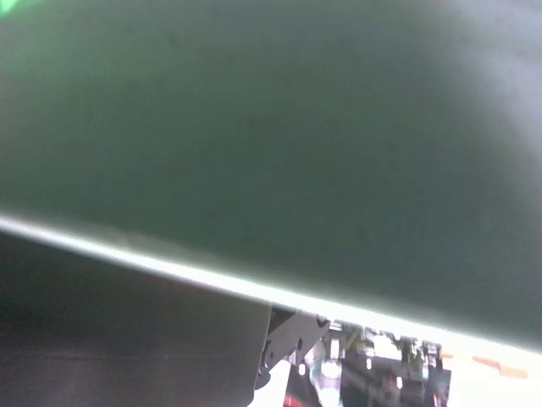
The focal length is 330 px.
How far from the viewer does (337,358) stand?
46.35 inches

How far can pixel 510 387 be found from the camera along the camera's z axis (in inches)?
76.52

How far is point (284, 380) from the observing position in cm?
194.1

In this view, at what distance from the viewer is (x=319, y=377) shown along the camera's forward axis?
1.174 m

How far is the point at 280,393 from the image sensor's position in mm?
1928
